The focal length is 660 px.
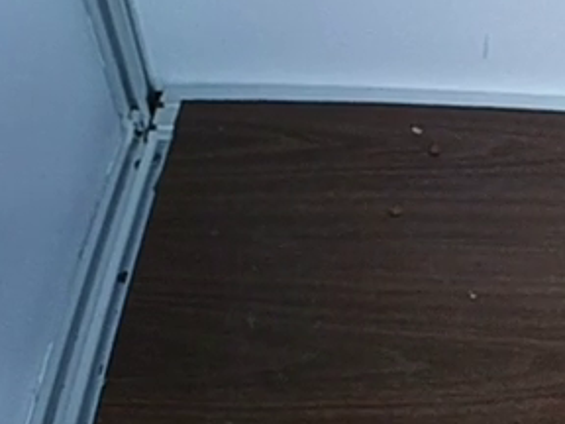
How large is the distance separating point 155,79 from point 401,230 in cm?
27.3

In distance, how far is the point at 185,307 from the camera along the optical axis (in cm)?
43.6

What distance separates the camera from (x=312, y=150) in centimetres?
52.2

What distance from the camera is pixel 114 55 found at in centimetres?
54.0

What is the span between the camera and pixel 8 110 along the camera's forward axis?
1.262 ft

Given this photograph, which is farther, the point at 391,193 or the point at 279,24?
the point at 279,24

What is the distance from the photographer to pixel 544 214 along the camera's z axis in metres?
0.461

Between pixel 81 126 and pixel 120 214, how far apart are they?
0.075m

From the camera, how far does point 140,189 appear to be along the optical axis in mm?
510

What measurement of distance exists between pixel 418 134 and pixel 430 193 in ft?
0.212

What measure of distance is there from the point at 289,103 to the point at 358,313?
214 millimetres

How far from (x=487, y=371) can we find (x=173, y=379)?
0.641 ft

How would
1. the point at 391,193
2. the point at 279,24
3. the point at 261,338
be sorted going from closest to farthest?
the point at 261,338 < the point at 391,193 < the point at 279,24

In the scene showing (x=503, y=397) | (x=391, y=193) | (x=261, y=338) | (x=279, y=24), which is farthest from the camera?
(x=279, y=24)

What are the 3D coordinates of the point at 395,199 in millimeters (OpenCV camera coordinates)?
(83, -9, 482)

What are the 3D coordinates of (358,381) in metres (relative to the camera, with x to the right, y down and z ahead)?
(0.046, 0.103, 0.392)

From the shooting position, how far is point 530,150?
0.505 m

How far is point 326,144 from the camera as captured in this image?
1.721 feet

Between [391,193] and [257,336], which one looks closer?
[257,336]

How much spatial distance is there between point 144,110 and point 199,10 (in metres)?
0.102

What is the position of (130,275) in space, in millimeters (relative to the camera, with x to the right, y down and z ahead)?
(-107, 45, 457)

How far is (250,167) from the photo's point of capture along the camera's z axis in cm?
51.3

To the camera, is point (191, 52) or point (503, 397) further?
point (191, 52)
